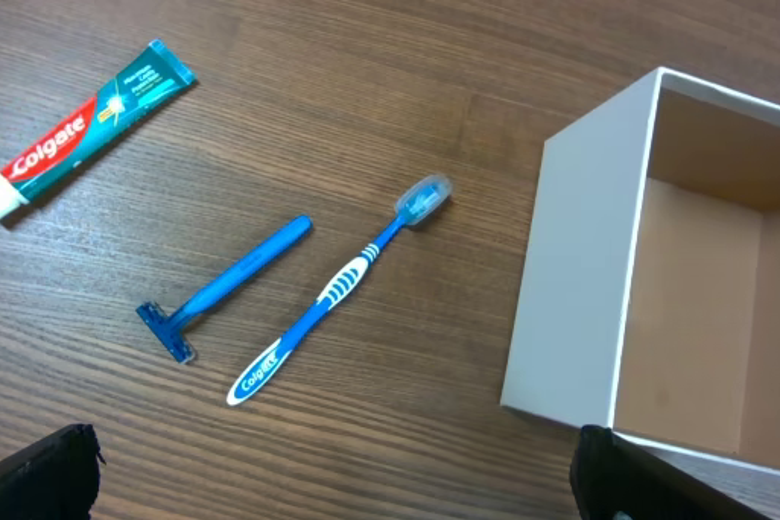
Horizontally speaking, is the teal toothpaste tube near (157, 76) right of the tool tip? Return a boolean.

False

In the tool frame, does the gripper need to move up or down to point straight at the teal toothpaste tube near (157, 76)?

Up.

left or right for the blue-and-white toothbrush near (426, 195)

Right.

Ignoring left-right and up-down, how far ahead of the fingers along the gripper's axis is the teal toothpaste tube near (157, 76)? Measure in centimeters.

About 25 centimeters.

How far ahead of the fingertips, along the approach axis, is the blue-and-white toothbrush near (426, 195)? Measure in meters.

About 0.22 meters.

